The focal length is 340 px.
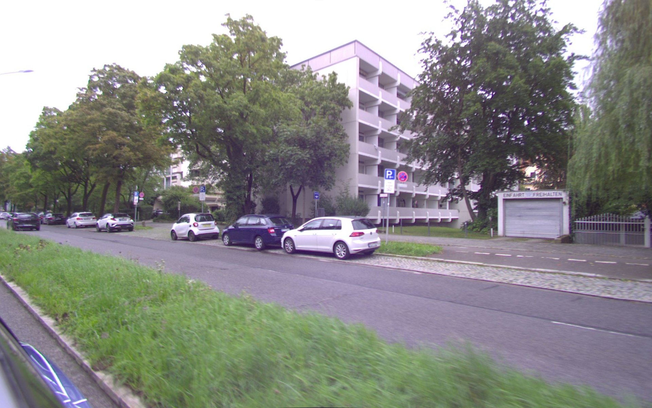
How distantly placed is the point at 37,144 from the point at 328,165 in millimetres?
42656

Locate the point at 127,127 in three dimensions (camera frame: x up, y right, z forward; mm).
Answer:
(7371, -19522, 34212)

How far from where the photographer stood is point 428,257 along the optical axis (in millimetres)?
11617

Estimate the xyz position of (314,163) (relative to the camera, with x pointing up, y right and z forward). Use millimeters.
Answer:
(1929, -326, 17220)

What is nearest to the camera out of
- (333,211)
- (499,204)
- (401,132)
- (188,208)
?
(499,204)

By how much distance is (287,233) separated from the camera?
13457 mm

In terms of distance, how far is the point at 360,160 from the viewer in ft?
101

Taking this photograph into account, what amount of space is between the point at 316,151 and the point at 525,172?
52.3 feet

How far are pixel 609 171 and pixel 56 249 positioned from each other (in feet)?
65.3

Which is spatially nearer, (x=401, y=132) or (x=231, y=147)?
(x=231, y=147)

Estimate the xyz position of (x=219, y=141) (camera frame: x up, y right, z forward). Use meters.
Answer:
(3.87, -6.55, 21.92)

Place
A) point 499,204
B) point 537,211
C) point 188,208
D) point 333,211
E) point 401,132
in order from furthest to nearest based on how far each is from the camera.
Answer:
point 188,208
point 401,132
point 333,211
point 499,204
point 537,211

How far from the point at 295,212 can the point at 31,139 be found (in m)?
40.6

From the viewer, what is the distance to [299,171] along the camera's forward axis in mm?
15257

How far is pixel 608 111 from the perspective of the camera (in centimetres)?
1280

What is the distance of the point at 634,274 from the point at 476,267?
356cm

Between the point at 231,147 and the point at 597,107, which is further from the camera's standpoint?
the point at 231,147

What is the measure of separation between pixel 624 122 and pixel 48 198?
266ft

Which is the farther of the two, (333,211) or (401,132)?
(401,132)

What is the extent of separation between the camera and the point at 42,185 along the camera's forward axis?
50.8 metres

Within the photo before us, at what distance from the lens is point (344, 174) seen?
2835 cm

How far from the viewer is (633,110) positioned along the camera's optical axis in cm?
1190

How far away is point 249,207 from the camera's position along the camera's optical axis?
111 ft
